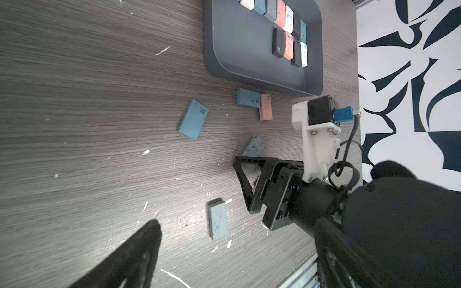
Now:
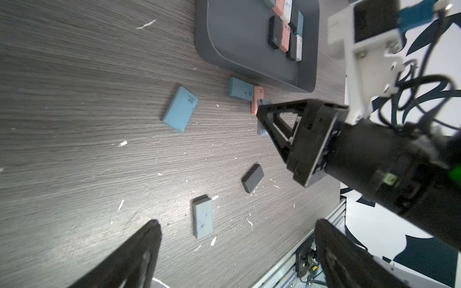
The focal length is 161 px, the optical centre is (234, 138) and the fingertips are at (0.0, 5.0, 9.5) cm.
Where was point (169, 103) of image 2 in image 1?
[183, 115]
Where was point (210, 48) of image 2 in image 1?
[218, 66]
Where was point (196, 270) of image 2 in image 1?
[213, 271]
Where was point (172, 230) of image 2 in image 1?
[190, 231]
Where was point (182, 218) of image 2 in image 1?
[198, 220]
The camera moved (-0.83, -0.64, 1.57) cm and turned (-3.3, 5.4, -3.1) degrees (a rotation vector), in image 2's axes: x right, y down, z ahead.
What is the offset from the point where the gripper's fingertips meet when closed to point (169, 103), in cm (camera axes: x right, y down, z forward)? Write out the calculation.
Match in image 1: (183, 115)
Lens distortion: small
With the camera's turn undone = (183, 115) rotated by (3.3, -5.4, 3.1) degrees = (167, 101)
Disparity in x = 167 - 169 = -2 px, too small to triangulate
Depth ≈ 18.6 cm
Right of the camera ≈ -7.6 cm
Down from the camera ≈ -3.8 cm
From the fingertips = (right, down, depth) - fingertips = (-7.6, -3.8, 18.6) - (0.0, 5.0, 9.5) = (-7.6, -8.8, 9.1) cm
Between the fingers? no
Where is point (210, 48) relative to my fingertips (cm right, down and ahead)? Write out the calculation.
Match in image 1: (218, 66)
Lens distortion: small
With the camera's turn undone = (218, 66) rotated by (3.3, -5.4, 3.1) degrees = (206, 52)
Disparity in x = 206 - 210 = -4 px, too small to triangulate
Depth ≈ 17.9 cm
Right of the camera ≈ -2.7 cm
Down from the camera ≈ -9.4 cm
From the fingertips = (right, down, depth) - fingertips = (-2.7, -9.4, 17.9) - (0.0, 5.0, 9.5) = (-2.7, -14.4, 8.4) cm
Between the fingers? no
